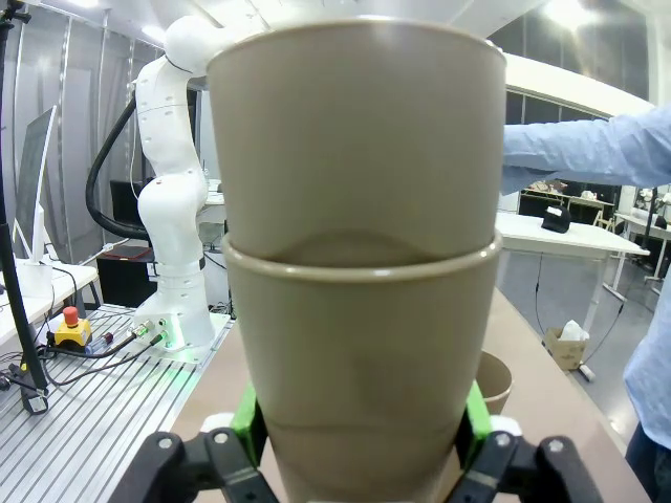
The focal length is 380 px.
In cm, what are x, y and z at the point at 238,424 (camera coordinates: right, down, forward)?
(-3.1, 5.1, 11.0)

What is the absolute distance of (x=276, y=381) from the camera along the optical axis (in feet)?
0.320

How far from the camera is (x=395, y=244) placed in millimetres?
77

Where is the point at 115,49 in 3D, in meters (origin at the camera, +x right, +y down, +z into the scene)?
(-2.651, -2.623, 3.402)

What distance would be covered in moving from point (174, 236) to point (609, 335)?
137.29 inches

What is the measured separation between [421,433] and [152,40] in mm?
5524

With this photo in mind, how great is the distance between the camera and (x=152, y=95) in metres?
0.619

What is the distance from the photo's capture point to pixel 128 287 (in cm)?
212.2

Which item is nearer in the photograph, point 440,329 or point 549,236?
point 440,329

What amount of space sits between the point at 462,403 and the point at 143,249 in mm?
2726

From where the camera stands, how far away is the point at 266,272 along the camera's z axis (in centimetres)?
8.2

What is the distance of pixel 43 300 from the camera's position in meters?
0.741

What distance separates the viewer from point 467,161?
74mm

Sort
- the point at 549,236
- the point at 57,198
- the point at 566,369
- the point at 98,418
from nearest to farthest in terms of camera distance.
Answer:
the point at 98,418, the point at 549,236, the point at 566,369, the point at 57,198

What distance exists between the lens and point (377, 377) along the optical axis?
8.8 cm

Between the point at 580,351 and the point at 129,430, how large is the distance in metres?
2.555

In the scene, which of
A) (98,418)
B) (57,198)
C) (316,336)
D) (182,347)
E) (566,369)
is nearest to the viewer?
(316,336)

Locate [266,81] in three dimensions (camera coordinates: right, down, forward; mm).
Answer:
(-14, -37, 67)

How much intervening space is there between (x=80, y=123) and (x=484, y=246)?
14.507 ft

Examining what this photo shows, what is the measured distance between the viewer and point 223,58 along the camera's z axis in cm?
7.1

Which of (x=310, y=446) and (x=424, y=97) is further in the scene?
(x=310, y=446)

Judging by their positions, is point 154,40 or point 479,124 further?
point 154,40

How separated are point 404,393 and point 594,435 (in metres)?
0.518
